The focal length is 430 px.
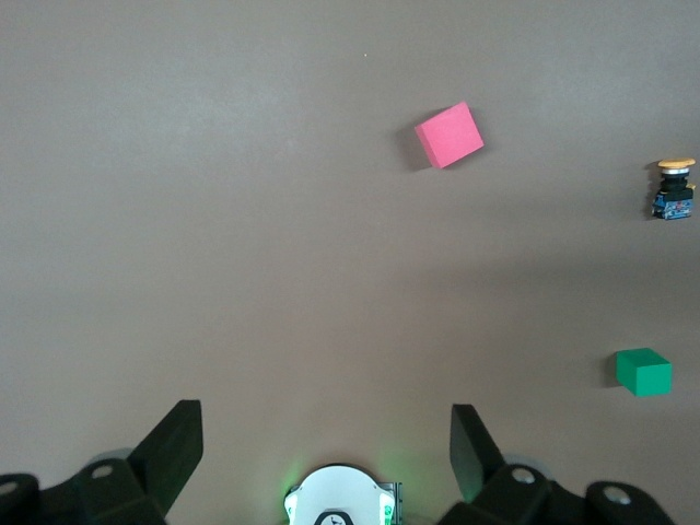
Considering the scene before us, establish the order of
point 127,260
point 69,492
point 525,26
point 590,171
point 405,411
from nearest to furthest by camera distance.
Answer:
point 69,492 → point 525,26 → point 590,171 → point 127,260 → point 405,411

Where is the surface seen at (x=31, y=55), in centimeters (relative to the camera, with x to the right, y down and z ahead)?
(-42.6, -28.0, 55.7)

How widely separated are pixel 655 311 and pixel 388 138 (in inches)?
18.72

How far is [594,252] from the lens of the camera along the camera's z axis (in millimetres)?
610

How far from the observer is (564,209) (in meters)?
0.595

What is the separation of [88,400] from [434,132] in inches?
26.98

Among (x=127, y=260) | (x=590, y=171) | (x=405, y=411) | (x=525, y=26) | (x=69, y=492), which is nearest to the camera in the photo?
(x=69, y=492)

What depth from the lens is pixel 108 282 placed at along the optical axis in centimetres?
63.9

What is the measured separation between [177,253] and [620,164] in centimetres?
64.0

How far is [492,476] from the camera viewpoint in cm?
11.0

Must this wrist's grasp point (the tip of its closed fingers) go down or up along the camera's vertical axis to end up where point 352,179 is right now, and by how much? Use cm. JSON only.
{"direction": "up", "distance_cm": 18.4}

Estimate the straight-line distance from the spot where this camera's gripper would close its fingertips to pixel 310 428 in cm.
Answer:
57.4

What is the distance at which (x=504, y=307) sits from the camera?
2.084 feet

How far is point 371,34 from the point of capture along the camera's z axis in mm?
541

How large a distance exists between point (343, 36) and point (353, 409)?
1.796 ft

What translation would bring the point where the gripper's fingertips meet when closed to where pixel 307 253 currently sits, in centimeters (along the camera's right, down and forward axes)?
(-5.6, -8.3, 45.5)

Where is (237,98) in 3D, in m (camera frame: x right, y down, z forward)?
(-0.155, -0.226, 0.566)

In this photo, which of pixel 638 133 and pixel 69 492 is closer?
pixel 69 492

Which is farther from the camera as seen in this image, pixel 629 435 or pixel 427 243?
pixel 629 435

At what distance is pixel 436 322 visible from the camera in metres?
0.644

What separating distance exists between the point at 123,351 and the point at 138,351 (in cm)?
2.5

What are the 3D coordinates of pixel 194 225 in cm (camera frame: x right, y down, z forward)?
(-23.1, -6.0, 61.3)

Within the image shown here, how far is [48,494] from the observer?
4.09 inches

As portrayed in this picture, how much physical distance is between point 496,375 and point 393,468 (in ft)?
0.778

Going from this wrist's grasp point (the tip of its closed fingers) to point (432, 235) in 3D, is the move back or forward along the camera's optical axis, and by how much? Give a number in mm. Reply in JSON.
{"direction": "forward", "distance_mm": 445}

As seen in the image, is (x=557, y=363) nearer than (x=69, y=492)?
No

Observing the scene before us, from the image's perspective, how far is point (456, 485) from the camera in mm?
720
